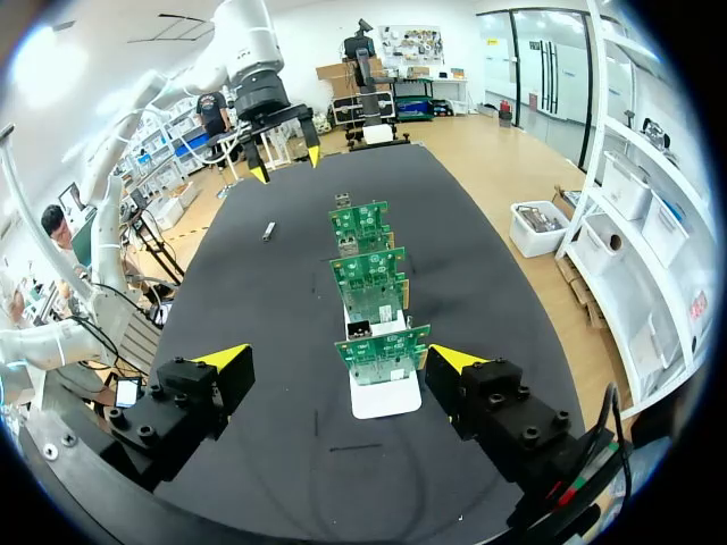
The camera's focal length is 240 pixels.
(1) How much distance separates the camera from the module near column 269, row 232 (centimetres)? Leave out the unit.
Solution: 49.6
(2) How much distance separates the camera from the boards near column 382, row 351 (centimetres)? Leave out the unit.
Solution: 16.9
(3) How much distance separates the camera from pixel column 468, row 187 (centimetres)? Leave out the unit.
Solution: 178.7
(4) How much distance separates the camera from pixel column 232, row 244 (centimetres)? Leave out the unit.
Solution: 51.2
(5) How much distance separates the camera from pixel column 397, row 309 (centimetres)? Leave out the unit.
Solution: 26.7
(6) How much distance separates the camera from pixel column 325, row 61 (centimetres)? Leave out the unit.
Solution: 255.3
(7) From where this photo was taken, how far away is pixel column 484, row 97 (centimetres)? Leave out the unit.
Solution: 332.0
